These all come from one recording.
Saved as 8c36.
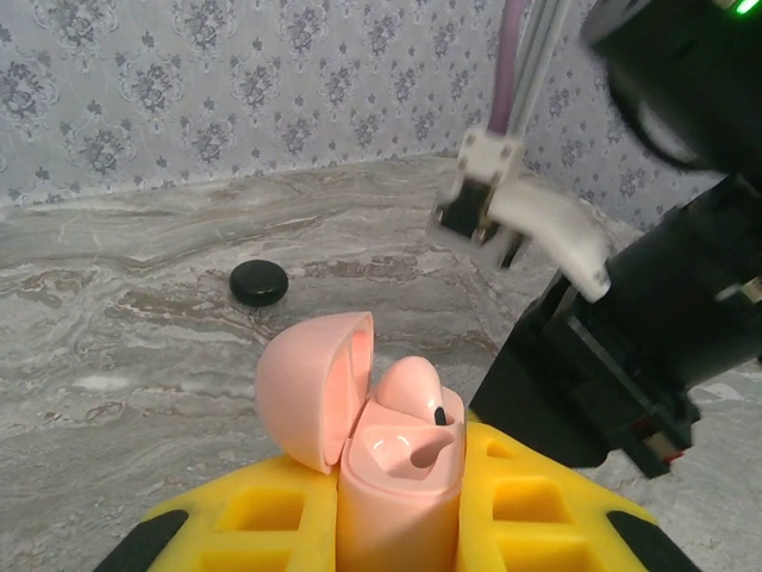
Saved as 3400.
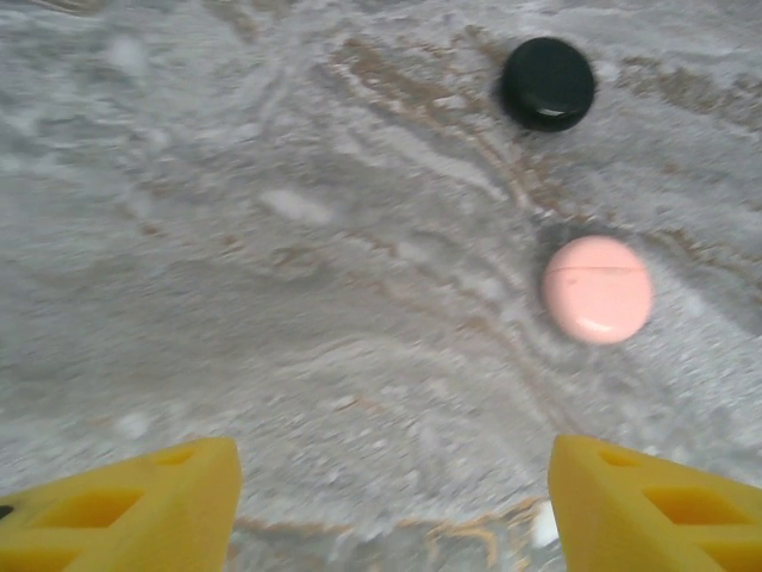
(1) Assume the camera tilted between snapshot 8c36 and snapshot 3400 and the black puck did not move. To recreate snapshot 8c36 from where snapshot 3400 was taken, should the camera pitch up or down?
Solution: up
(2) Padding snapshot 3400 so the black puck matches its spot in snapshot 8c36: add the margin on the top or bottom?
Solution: top
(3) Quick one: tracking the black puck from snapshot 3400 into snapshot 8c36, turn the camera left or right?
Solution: left
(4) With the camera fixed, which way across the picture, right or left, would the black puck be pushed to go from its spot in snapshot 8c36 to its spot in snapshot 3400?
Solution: right
